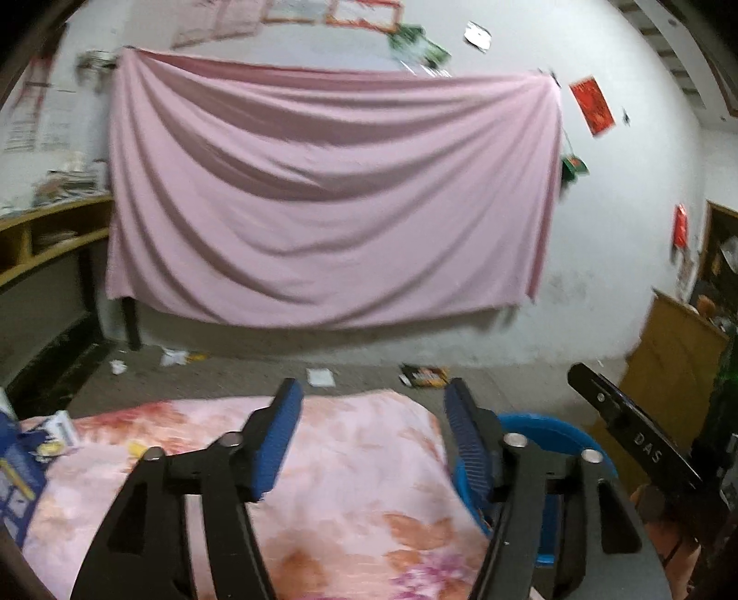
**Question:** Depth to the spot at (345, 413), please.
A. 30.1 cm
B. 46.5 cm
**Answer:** A

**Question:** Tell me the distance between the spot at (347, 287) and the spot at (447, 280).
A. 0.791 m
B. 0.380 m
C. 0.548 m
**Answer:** B

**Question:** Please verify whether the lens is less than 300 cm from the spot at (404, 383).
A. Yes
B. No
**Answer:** A

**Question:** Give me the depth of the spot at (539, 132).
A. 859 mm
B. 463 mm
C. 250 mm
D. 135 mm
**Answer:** A

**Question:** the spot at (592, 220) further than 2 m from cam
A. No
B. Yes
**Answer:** A

